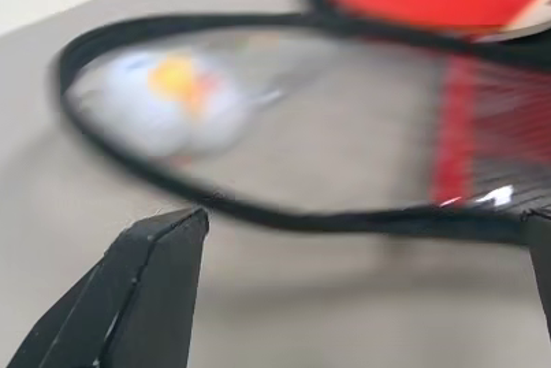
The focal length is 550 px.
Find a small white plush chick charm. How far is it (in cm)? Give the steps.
Position in the image: (166, 103)
Opposite edges: (169, 53), (172, 155)
Size in pixels = √((172 − 169)² + (155 − 53)²) = 102 px
True size ≈ 4.1 cm
Depth = focal length × true size ÷ size in pixels = 550 × 4.1 ÷ 102 = 22.1 cm
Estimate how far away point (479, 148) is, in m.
0.219
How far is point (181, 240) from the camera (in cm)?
8.7
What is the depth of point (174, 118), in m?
0.211
